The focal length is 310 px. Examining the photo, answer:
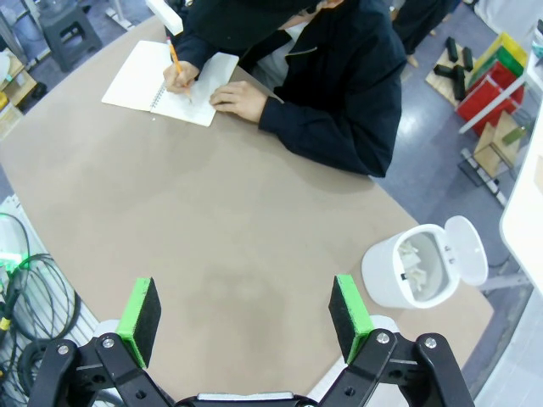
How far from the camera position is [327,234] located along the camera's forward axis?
594 millimetres

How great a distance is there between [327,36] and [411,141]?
1.436m

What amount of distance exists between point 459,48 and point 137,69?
270.3 centimetres

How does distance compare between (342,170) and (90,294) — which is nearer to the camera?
(90,294)

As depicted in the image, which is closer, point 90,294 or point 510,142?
point 90,294

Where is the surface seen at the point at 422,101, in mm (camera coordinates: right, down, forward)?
(1033, -761, 1862)

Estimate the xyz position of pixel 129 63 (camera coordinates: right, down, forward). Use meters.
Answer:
(-0.358, -0.373, 0.655)

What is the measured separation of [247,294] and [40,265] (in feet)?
1.836

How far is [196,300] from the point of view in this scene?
53.6 centimetres

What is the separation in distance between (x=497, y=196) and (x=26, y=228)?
8.044ft

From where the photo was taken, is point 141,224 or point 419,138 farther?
point 419,138

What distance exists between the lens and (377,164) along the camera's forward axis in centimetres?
58.2

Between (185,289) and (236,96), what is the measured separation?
0.390m

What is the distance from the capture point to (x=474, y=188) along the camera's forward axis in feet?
5.680

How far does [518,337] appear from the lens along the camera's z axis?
4.520 ft

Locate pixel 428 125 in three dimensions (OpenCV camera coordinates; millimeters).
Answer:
(1032, -574, 1811)

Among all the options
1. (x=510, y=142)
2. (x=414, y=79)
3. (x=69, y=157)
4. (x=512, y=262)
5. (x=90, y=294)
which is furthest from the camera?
(x=414, y=79)

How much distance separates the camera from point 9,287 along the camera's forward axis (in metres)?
0.566

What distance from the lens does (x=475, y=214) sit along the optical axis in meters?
1.684

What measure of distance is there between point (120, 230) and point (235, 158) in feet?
0.888

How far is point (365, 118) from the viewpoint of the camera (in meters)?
0.552

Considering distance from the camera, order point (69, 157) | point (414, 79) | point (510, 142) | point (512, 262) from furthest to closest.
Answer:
1. point (414, 79)
2. point (512, 262)
3. point (510, 142)
4. point (69, 157)

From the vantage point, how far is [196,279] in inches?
21.50
